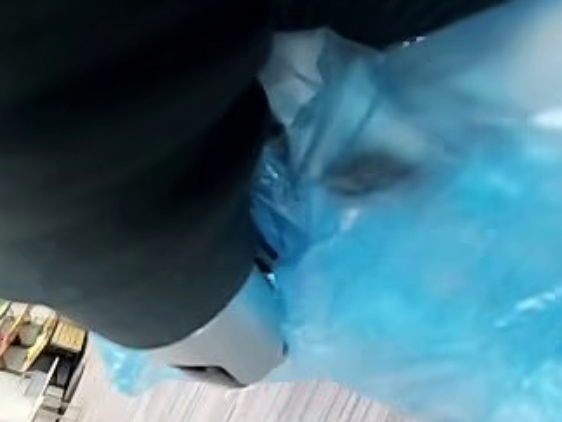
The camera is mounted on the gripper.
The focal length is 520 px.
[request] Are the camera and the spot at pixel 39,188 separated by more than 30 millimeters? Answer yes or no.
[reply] Yes
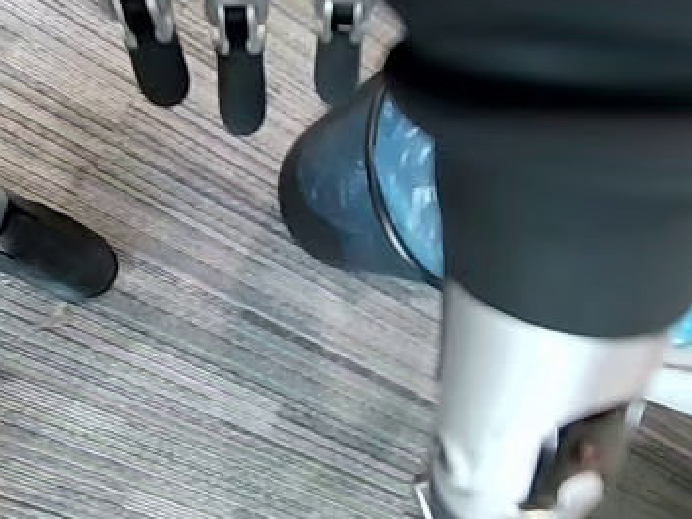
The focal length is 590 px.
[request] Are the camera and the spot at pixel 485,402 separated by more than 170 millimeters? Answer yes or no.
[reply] No
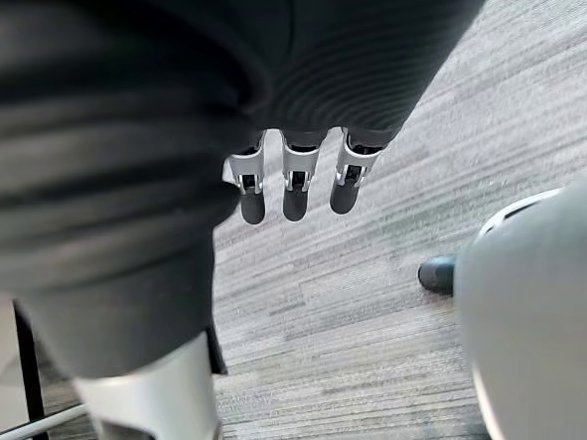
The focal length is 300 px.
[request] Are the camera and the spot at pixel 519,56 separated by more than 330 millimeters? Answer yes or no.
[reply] Yes
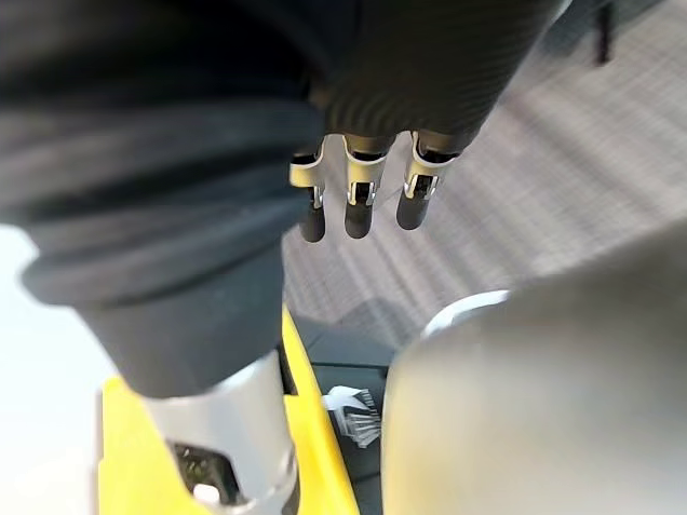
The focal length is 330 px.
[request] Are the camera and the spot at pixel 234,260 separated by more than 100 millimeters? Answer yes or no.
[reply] No
